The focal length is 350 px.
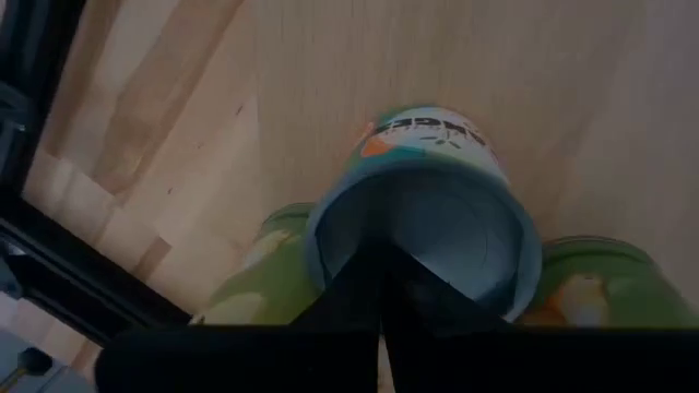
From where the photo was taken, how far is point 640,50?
111mm

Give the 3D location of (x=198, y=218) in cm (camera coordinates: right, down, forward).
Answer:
(-10.3, 1.3, 23.6)

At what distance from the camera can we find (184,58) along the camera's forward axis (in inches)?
7.30

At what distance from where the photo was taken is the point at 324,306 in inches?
2.58

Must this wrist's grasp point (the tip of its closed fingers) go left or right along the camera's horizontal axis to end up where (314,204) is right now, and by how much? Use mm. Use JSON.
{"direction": "left", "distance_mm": 27}

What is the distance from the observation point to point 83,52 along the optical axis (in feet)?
0.638

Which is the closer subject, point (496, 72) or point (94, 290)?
point (496, 72)

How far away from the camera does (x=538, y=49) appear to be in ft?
0.381

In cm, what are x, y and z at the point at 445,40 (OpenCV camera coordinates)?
(3.2, -5.4, 12.0)

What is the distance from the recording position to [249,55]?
0.178 meters

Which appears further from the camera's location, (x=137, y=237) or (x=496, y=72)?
(x=137, y=237)

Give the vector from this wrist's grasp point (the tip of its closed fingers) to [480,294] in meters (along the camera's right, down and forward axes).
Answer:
(0.031, 0.011, 0.002)

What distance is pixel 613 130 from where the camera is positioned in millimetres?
123

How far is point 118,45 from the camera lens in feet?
0.619

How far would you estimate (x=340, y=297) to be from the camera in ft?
0.227

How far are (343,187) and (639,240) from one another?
0.125 metres

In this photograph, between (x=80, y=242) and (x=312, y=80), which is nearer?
(x=312, y=80)

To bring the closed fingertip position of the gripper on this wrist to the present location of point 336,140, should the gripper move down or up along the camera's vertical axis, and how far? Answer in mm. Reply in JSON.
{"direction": "up", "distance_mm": 43}

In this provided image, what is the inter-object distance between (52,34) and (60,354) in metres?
0.324

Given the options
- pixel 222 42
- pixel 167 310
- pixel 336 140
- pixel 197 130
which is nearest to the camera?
pixel 336 140

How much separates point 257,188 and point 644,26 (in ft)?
0.619

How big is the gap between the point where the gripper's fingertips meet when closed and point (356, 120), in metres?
0.059

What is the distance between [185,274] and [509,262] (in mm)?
237

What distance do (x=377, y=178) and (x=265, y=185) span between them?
0.075m

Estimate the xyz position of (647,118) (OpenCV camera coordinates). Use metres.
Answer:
(0.101, -0.028, 0.119)

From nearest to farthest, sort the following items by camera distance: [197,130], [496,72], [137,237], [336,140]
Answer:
[496,72] < [336,140] < [197,130] < [137,237]

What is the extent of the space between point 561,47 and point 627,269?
8.1cm
